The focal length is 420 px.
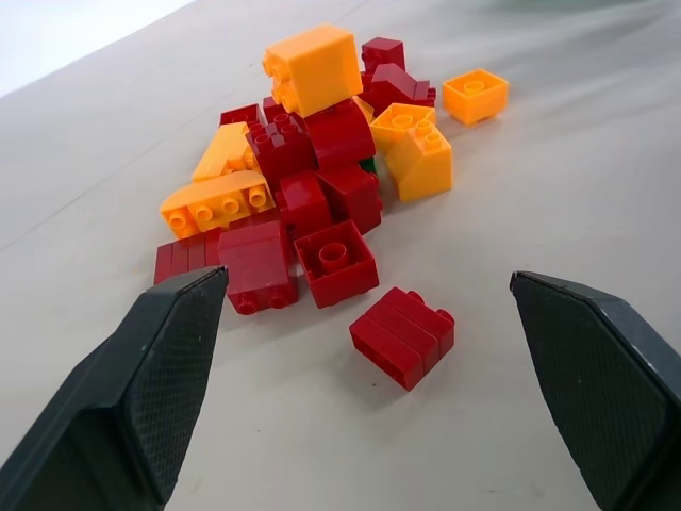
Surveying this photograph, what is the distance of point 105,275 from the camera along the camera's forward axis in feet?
0.809

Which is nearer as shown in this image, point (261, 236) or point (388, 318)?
point (388, 318)

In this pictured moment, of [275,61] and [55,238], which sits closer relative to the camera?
[275,61]

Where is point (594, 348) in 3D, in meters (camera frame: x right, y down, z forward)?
(0.043, 0.016, 0.071)

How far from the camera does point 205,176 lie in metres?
0.255

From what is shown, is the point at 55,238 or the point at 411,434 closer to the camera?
the point at 411,434

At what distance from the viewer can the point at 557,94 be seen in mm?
286

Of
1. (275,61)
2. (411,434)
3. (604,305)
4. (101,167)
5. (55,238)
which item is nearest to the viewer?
(604,305)

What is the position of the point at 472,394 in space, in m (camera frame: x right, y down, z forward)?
(0.048, 0.050, 0.151)

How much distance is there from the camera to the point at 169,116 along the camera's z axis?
403mm

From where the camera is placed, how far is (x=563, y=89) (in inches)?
11.33

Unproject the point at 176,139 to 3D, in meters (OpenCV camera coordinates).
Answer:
(-0.142, -0.102, 0.363)

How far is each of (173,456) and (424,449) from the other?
0.308 feet

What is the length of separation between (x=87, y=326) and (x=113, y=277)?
0.035 metres

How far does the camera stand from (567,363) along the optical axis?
0.258 ft

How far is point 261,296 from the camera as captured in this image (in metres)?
0.194

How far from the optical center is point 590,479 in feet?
0.233

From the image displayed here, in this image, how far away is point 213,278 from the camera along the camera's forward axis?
0.092 m

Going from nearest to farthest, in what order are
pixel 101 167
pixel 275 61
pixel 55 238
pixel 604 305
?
pixel 604 305 < pixel 275 61 < pixel 55 238 < pixel 101 167

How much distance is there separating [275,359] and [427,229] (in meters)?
0.100

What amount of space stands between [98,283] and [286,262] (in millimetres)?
124

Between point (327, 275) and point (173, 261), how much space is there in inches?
3.36

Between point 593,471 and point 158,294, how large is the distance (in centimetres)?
8.1
